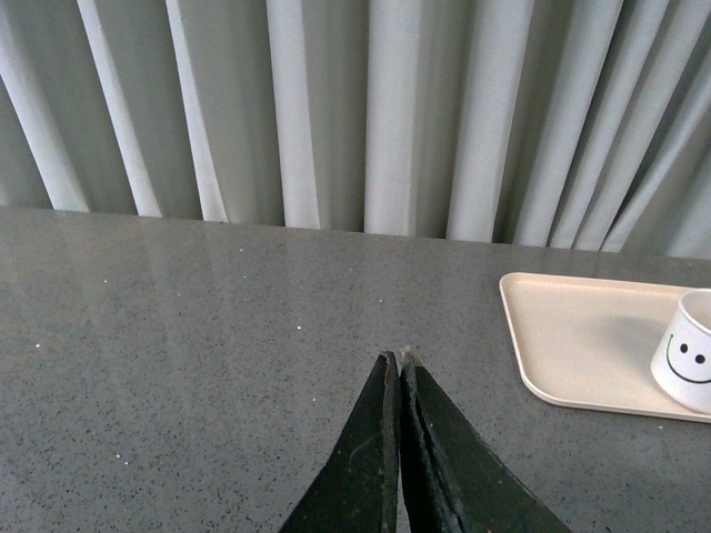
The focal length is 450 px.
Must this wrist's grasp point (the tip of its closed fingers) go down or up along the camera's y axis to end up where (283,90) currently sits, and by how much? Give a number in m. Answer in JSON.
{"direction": "up", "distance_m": 0.268}

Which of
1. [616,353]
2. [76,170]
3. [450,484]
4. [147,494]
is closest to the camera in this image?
[450,484]

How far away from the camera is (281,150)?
0.66 metres

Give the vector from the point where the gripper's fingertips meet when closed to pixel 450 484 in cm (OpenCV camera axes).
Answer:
(0.5, 0.9, -3.9)

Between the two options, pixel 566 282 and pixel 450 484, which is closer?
pixel 450 484

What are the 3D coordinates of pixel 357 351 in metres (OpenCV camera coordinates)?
(0.002, 0.083, 0.472)

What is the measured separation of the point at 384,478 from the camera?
0.06m

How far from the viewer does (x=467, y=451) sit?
6.9cm

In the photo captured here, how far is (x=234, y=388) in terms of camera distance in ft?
1.39

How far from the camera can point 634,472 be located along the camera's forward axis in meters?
0.35

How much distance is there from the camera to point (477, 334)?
50.0cm

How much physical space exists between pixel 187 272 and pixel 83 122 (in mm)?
330

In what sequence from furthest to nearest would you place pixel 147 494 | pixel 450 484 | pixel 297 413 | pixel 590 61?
1. pixel 590 61
2. pixel 297 413
3. pixel 147 494
4. pixel 450 484

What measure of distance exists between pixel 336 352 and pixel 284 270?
7.30 inches

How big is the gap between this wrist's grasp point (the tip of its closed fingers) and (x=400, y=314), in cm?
43.1

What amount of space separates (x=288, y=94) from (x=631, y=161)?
1.544ft

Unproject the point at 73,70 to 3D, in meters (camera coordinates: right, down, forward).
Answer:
(-0.416, -0.301, 0.650)

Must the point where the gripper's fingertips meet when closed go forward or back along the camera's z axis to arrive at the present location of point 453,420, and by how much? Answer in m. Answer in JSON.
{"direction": "back", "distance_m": 0.025}

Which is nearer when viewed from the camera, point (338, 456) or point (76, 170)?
point (338, 456)

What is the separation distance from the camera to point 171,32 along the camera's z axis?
23.20 inches

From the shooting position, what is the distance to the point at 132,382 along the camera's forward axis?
0.43 metres

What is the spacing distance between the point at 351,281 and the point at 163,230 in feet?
1.11

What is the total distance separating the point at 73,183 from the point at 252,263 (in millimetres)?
370

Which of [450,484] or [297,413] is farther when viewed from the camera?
[297,413]

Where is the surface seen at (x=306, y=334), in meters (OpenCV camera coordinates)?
(-0.054, 0.068, 0.495)

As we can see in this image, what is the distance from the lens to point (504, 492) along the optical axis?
61mm

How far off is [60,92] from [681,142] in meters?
0.88
